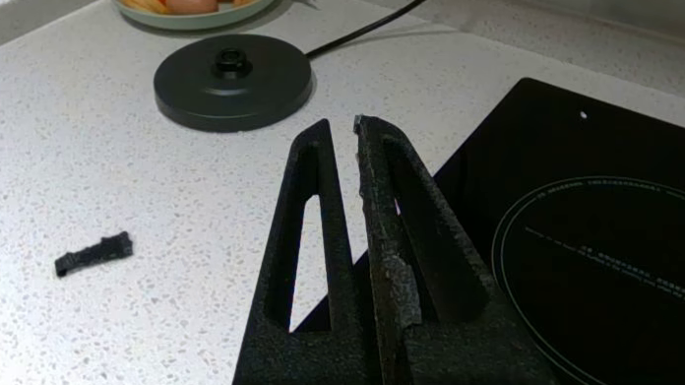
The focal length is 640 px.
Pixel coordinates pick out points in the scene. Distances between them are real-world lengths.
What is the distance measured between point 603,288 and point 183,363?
0.842ft

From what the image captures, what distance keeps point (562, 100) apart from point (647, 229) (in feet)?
0.498

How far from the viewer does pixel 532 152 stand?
497 millimetres

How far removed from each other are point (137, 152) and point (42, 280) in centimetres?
13.6

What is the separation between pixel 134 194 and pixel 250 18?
0.911ft

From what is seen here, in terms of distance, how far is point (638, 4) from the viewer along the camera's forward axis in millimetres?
551

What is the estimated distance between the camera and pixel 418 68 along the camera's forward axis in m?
0.591

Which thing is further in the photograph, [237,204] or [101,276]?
[237,204]

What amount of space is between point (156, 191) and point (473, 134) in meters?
0.252

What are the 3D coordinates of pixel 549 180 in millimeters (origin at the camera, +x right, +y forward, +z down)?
(150, 472, -9)

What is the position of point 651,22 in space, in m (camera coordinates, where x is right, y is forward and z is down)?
(0.265, 0.554, -0.148)

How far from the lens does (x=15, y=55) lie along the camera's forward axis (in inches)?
23.96

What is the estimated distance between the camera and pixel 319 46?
62.3 cm

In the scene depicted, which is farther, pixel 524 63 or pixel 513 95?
pixel 524 63

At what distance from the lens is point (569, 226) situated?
17.27 inches

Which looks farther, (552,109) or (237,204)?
(552,109)

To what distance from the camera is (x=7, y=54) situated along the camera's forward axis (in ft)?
1.996

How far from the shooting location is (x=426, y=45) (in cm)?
62.1

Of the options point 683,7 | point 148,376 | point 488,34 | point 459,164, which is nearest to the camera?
point 148,376

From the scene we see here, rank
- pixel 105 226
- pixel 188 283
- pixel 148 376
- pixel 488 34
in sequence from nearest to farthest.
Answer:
pixel 148 376 < pixel 188 283 < pixel 105 226 < pixel 488 34

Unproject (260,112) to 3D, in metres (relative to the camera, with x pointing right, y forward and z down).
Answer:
(-0.070, 0.519, -0.066)

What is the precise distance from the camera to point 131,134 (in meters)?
0.515

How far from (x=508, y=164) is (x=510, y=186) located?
0.025 meters
